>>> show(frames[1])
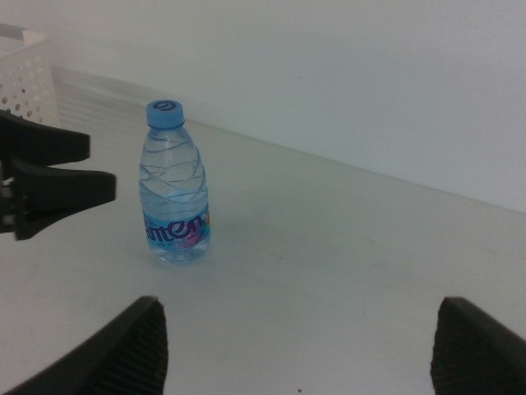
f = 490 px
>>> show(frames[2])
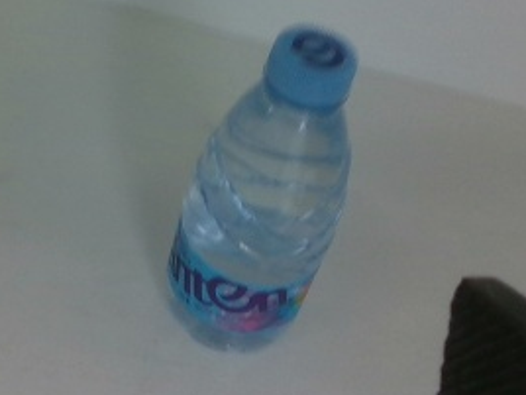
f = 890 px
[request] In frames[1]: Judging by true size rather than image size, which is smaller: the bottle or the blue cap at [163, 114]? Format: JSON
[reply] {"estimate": "blue cap"}
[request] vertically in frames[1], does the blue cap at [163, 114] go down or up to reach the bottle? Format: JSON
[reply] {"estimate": "down"}
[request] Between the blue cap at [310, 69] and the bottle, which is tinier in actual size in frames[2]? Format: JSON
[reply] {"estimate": "blue cap"}
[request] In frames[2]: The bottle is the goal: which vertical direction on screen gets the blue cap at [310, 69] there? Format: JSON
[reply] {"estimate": "down"}
